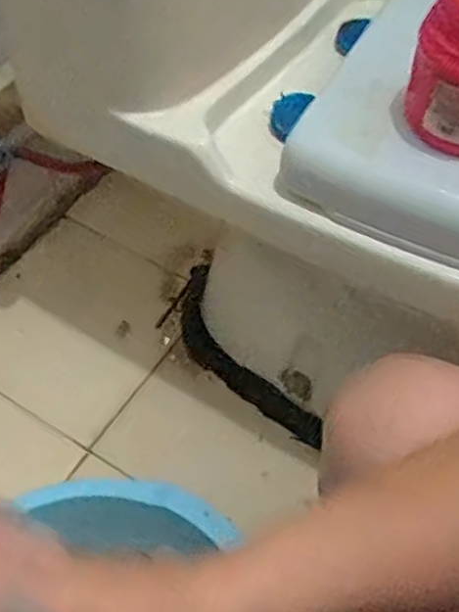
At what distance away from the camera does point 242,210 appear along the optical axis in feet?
1.92

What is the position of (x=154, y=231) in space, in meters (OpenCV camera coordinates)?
(-0.120, -0.118, 1.057)

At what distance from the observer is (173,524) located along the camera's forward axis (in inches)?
25.75

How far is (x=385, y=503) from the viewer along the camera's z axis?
35.7cm

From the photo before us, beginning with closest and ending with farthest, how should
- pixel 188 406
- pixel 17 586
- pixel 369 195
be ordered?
pixel 17 586
pixel 369 195
pixel 188 406

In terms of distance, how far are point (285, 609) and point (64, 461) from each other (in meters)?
0.60

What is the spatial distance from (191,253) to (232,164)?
1.428 ft

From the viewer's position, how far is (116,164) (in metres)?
0.66

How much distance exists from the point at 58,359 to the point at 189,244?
26.7 cm

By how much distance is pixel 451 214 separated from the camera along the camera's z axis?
0.50 metres

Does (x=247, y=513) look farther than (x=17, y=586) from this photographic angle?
Yes

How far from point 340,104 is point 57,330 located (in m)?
0.55

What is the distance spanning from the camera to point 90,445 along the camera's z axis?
879 millimetres

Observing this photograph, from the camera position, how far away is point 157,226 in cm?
105.7

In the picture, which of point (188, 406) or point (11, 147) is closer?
point (11, 147)

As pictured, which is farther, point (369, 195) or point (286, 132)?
point (286, 132)

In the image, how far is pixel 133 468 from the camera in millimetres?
867

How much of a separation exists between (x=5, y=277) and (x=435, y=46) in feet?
2.49

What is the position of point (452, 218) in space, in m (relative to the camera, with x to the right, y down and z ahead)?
(0.166, -0.065, 0.500)

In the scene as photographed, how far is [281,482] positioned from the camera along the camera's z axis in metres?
0.84

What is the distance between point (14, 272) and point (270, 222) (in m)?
0.59

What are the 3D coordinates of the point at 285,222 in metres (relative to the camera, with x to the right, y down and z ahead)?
(0.047, -0.070, 0.562)

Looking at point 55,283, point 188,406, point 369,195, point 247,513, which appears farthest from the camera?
point 55,283
